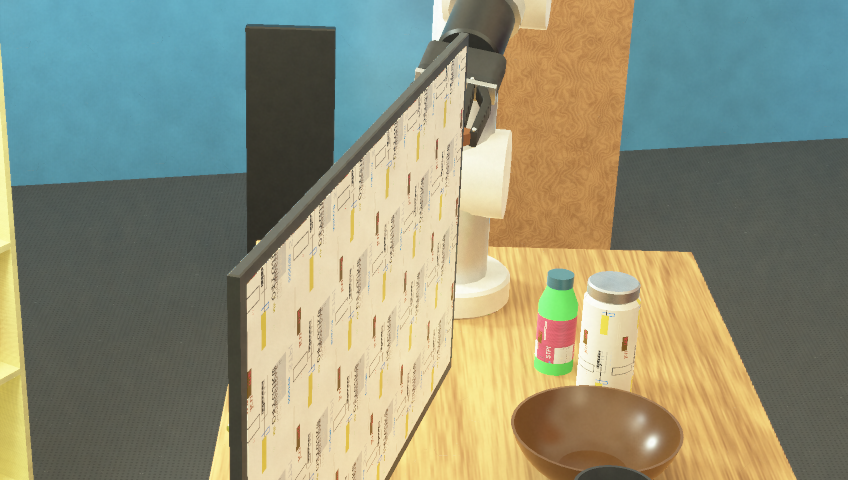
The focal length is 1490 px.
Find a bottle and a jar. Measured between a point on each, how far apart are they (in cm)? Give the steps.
Bottle: pixel (556, 324), depth ≈ 164.7 cm
Jar: pixel (609, 331), depth ≈ 155.3 cm
Gap in the image plane ≈ 4.7 cm
Depth gap = 164.7 − 155.3 = 9.4 cm
Straight-line distance = √(gap in the image plane² + depth gap²) = √(4.7² + 9.4²) = 10.5 cm
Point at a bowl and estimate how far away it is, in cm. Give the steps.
Location: (595, 431)
Opposite edges: (513, 432), (682, 432)
Size in the image = 682 − 513 = 169 px
True size ≈ 16.7 cm
Distance from the camera = focal length × true size / size in the image = 1490 × 16.7 / 169 = 147.2 cm
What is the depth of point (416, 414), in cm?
133.1
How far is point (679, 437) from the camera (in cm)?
146.2
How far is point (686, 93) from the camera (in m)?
5.099
